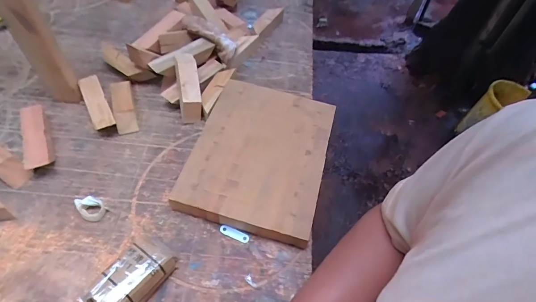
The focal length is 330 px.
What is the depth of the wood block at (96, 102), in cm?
72.4
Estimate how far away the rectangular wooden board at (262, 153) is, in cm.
68.6
